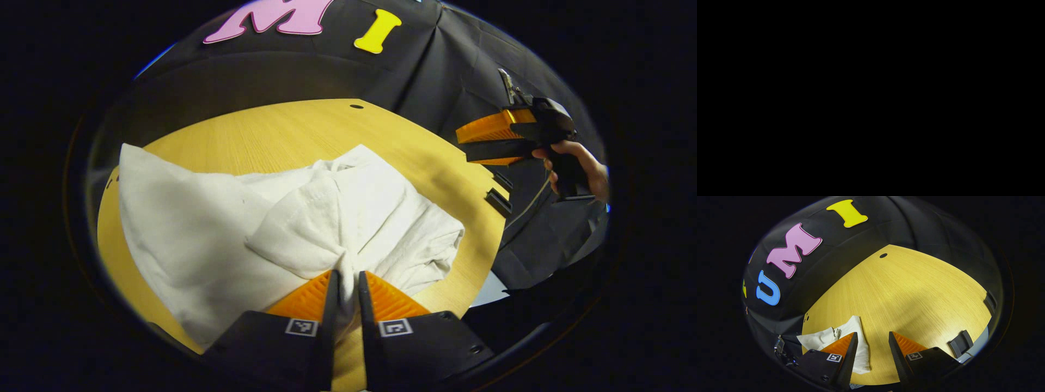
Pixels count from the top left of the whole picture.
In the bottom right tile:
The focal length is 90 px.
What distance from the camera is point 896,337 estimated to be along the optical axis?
0.397ft

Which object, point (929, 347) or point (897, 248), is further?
point (897, 248)

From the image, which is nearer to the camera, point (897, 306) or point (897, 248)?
point (897, 306)

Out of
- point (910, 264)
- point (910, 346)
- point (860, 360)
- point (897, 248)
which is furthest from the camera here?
point (897, 248)

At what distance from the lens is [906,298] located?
27.2 cm

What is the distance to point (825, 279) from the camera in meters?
0.574

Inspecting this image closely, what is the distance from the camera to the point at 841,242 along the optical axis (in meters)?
0.440

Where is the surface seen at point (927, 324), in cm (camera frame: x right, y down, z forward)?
(14.8, 8.5, 18.6)

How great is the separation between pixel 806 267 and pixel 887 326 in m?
0.611

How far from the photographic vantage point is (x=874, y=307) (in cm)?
32.1

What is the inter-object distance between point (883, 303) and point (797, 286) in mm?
632

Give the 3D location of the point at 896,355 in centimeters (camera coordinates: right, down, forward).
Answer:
(3.0, 8.3, 8.2)

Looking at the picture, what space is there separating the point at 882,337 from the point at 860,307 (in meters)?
0.176

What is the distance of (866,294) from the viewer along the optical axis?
0.396 metres

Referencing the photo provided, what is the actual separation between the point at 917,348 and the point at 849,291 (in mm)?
446

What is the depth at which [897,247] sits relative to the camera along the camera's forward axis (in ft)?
1.625

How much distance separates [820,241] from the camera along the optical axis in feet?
1.179
